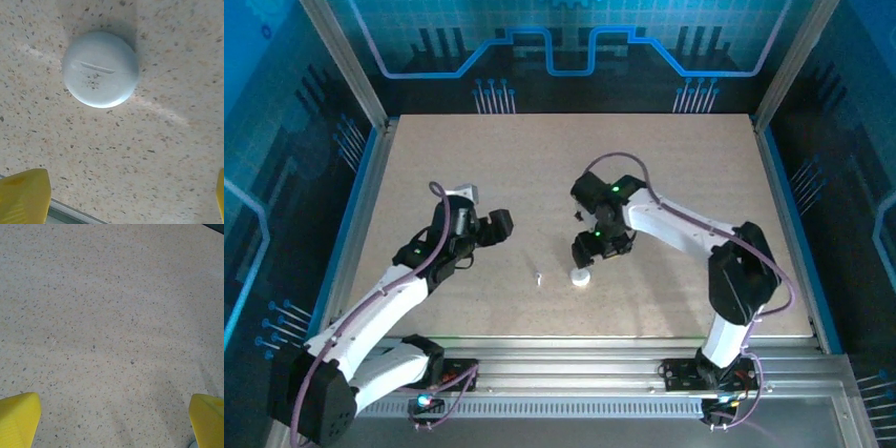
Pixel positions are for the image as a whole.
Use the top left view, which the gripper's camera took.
Input: gripper pushed 50 mm where it points... still short of the case at column 100, row 69? Answer yes or no.
Output: Yes.
Input: alignment move for the case at column 100, row 69?
Output: 19 mm left and 14 mm up.
